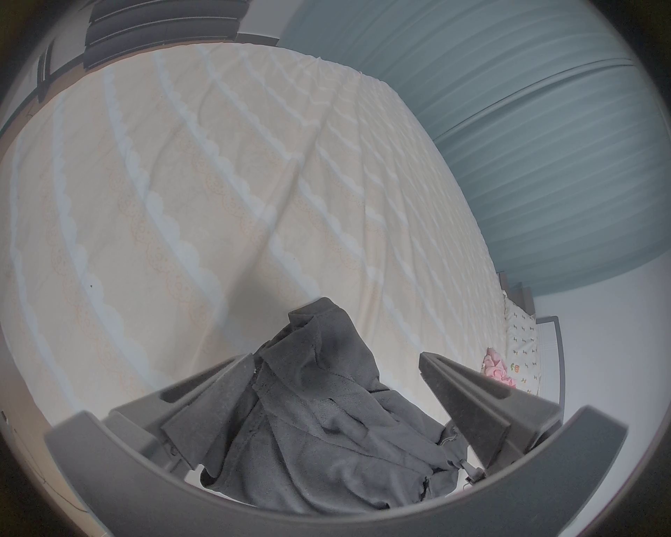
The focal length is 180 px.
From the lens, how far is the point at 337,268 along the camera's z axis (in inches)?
7.90

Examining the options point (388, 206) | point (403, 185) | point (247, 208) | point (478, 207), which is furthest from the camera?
point (478, 207)

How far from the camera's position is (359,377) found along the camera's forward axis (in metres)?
0.167

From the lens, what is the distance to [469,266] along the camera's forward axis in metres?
0.552

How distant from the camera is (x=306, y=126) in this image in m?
0.229

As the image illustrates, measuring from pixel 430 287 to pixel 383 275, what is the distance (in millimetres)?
151

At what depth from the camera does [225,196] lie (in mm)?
146

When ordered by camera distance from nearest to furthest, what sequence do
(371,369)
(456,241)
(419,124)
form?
(371,369) → (456,241) → (419,124)

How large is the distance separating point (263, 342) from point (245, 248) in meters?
0.081

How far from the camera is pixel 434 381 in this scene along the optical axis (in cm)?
7.3

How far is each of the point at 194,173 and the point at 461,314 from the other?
0.579 metres

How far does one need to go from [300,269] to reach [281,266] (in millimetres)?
20

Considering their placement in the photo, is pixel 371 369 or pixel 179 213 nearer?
pixel 179 213

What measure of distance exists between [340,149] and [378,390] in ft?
1.128

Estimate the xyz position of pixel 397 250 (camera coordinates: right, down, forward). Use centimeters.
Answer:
(10.0, -2.9, 28.0)

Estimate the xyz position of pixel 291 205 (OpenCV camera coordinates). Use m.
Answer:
(-0.045, -0.068, 0.185)

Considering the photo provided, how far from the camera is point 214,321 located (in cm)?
11.9

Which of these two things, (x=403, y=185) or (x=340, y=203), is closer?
(x=340, y=203)

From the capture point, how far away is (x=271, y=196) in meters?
0.173

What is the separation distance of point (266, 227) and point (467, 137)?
1447mm

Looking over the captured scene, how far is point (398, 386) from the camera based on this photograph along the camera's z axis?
0.710 feet

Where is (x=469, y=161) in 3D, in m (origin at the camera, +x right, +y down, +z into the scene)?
(0.936, -0.743, 0.958)

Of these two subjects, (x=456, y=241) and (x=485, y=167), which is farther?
(x=485, y=167)
